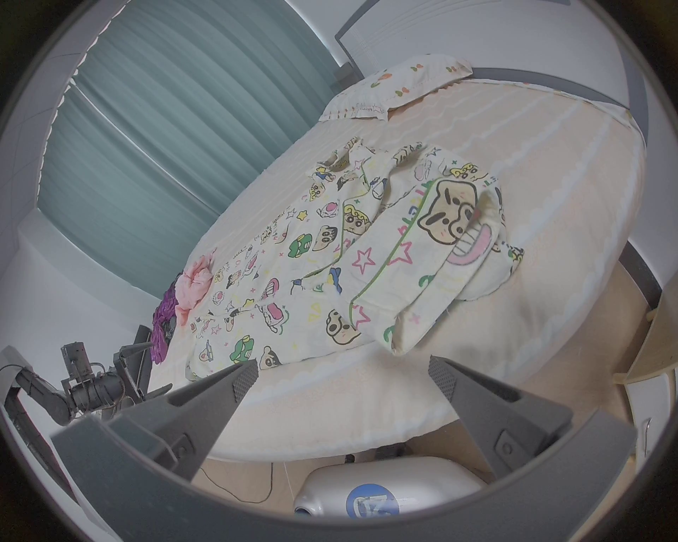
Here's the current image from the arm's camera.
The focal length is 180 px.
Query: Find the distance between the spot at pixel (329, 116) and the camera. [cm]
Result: Around 78.5 centimeters
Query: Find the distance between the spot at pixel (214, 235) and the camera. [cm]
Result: Around 95.9 centimeters
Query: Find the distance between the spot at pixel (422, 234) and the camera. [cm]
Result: Around 14.4 centimeters
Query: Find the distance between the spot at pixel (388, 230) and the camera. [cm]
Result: Around 16.1 centimeters
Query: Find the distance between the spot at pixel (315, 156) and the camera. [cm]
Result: Around 56.3 centimeters
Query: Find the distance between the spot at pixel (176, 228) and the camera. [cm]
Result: Around 140.2 centimeters
